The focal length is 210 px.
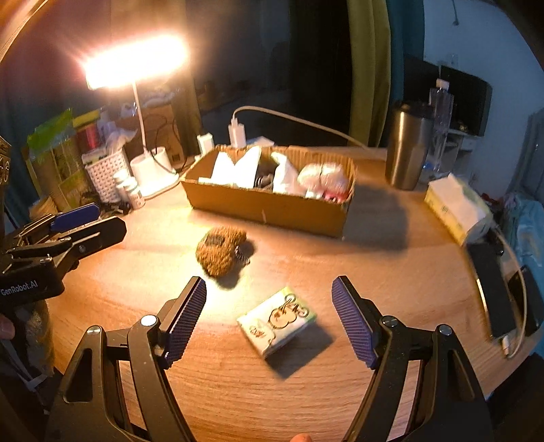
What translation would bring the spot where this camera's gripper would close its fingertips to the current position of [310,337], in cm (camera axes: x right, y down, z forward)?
(4.1, 8.0, 5.6)

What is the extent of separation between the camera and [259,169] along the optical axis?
1.197 feet

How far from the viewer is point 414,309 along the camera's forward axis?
0.183 meters

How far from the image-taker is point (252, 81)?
69.3cm

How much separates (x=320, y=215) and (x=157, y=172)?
14.70 inches

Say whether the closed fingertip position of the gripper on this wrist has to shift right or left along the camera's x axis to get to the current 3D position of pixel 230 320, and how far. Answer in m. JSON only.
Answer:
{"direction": "left", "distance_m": 0.043}

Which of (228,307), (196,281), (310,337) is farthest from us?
(228,307)

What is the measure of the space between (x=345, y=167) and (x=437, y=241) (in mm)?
198

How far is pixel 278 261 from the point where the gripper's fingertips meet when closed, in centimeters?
13.5

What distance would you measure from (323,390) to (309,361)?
0.115 feet

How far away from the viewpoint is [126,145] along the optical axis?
399mm

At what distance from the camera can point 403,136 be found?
0.935ft

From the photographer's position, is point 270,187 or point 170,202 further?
point 170,202

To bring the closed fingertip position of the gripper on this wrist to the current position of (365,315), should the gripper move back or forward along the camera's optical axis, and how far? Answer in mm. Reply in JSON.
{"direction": "back", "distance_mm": 53}

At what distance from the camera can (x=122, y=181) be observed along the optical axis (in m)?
0.351

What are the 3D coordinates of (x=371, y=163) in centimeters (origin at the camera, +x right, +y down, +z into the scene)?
(24.0, -13.9, 43.7)

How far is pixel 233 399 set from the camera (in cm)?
14.1

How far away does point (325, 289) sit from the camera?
22.6cm

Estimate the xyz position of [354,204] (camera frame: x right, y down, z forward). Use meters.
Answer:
(0.143, -0.029, 0.331)

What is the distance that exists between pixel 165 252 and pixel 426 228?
415 millimetres

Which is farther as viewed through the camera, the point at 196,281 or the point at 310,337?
the point at 310,337

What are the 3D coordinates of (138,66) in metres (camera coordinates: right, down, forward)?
(-0.199, -0.238, 0.205)

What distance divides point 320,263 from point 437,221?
234 mm

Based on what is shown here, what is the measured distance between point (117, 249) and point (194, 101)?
1.453ft

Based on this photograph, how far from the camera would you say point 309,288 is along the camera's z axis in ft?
0.753

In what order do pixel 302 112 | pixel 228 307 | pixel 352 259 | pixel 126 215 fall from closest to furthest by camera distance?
pixel 228 307 → pixel 352 259 → pixel 126 215 → pixel 302 112

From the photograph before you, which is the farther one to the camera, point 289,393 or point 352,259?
point 352,259
